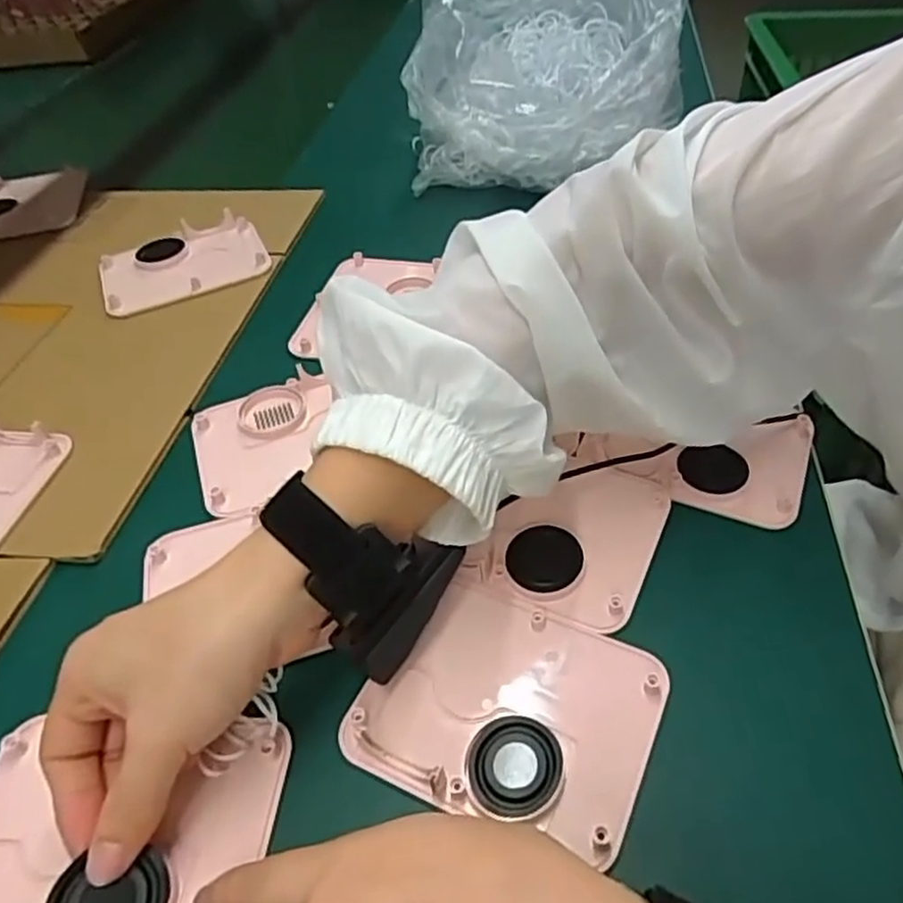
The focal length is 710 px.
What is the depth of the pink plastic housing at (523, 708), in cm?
31.5
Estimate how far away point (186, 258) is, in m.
0.57
